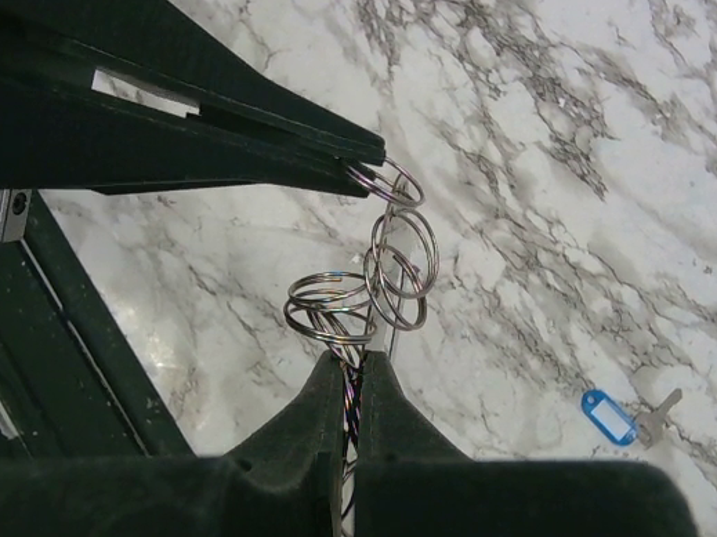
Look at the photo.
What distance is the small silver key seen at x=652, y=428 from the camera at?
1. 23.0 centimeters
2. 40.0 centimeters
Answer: 2.
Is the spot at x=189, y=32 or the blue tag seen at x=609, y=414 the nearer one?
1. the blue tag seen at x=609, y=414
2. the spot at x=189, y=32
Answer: 2.
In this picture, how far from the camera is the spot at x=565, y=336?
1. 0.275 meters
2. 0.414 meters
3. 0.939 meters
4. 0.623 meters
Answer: 2.
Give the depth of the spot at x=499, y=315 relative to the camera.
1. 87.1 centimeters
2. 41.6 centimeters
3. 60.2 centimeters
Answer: 2.
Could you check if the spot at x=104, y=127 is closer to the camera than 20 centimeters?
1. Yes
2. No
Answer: 1.
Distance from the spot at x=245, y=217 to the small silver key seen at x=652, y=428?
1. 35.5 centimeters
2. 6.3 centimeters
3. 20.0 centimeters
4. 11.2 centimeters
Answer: 1.
